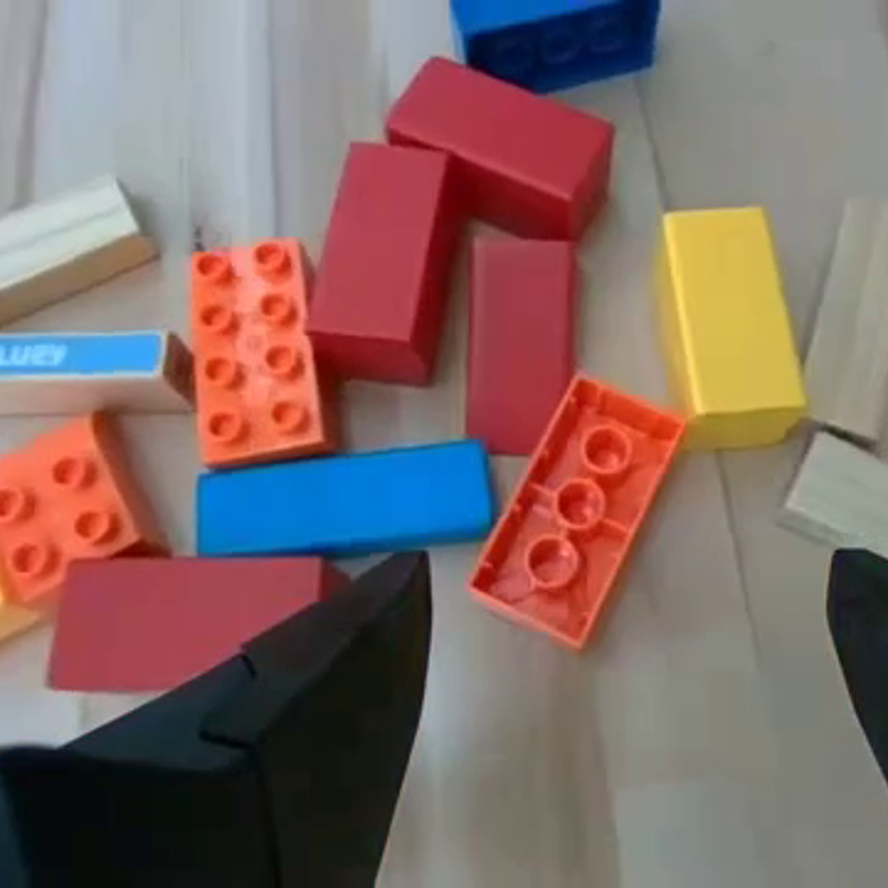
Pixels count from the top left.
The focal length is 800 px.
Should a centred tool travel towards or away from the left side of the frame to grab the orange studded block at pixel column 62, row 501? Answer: towards
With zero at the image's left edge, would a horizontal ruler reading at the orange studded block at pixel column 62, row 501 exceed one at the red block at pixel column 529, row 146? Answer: no
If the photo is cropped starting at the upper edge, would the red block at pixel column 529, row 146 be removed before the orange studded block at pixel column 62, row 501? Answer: yes
